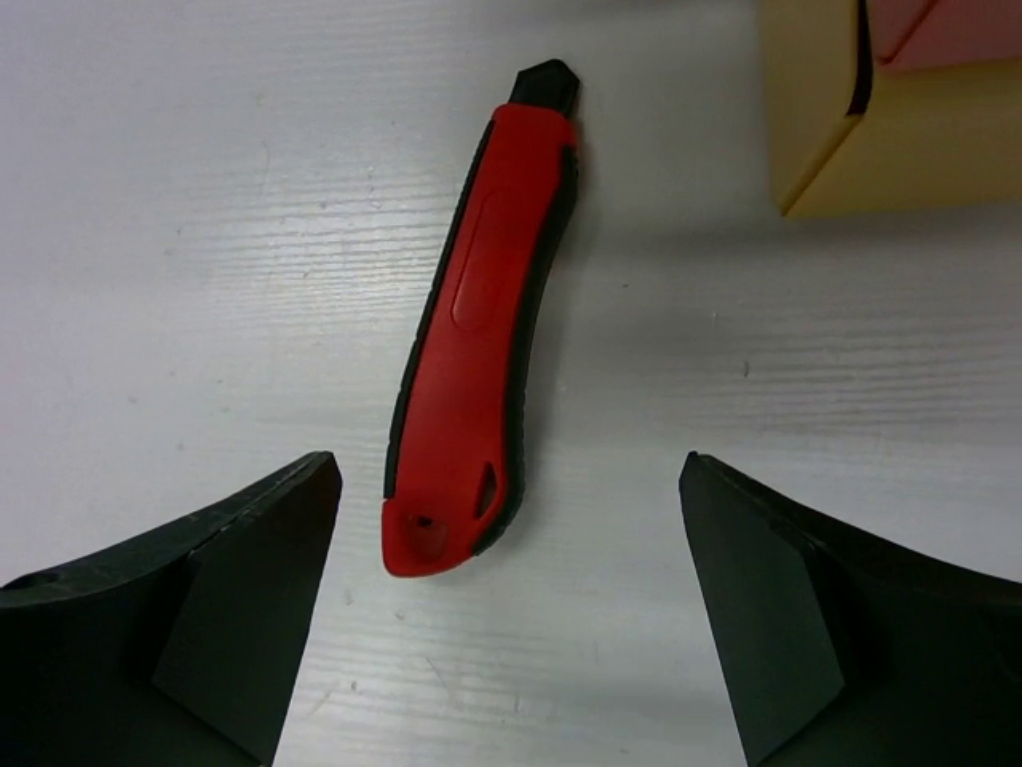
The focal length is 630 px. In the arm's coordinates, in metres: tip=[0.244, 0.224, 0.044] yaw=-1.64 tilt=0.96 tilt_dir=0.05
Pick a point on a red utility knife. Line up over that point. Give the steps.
Red utility knife: pixel (455, 467)
Where the gripper would land: (524, 464)
Error right in the image ≈ -0.018 m
Error up in the image ≈ 0.000 m
Image right, in the arm's axes = (cos(yaw), sin(yaw)) = (cos(-1.64), sin(-1.64)) = (-0.069, -0.998)
Image up, in the arm's axes = (-sin(yaw), cos(yaw)) = (0.998, -0.069)
Move = error right × image right + error up × image up = -0.018 × (-0.069, -0.998) + 0.000 × (0.998, -0.069) = (0.001, 0.018) m
Target = tip + move = (0.244, 0.224) + (0.001, 0.018) = (0.245, 0.242) m
Distance to move = √(0.001² + 0.018²) = 0.018 m
Lined up already (within 0.02 m)? 0.018 < 0.02, so yes
